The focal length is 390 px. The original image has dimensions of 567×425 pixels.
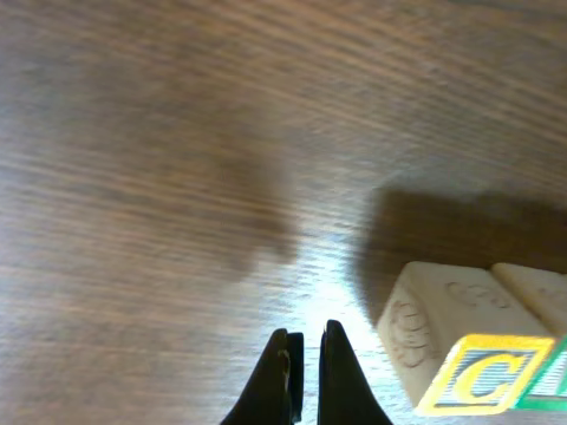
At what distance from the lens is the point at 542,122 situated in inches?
3.90

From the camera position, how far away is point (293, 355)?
0.293 ft

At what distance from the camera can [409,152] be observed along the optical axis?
9.7 centimetres

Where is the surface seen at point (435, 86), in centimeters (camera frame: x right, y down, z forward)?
(3.6, -3.0, 9.0)

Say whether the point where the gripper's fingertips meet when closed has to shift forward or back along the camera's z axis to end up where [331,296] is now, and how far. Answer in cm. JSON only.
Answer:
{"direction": "forward", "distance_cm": 2.0}

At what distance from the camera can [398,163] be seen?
9.8 cm

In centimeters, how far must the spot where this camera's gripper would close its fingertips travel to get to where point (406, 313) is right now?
3.6

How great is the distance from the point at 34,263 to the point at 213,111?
58mm

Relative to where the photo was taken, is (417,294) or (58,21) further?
(417,294)

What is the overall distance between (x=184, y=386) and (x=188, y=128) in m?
0.084

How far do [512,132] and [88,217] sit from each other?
110mm

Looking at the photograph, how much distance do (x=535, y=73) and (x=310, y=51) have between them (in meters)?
0.058

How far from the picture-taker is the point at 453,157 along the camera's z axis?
0.327ft

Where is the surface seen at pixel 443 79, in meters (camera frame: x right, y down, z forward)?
(0.038, -0.032, 0.090)

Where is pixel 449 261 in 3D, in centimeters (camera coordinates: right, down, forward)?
(5.2, 1.5, 11.7)

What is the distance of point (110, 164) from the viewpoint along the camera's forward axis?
8.7cm

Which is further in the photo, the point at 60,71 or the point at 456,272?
the point at 456,272

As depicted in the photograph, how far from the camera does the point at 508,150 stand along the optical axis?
102 mm

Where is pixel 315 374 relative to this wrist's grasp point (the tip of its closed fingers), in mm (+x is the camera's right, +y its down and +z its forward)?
(9, 22, 36)

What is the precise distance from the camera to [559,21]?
0.287 ft

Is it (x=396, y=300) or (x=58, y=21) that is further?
(x=396, y=300)

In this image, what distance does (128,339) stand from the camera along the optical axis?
11.1cm

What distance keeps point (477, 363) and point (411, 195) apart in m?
0.046

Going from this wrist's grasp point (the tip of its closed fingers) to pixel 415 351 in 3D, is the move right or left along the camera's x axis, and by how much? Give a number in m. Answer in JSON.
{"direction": "right", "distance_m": 0.033}

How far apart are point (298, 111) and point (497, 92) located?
0.051m
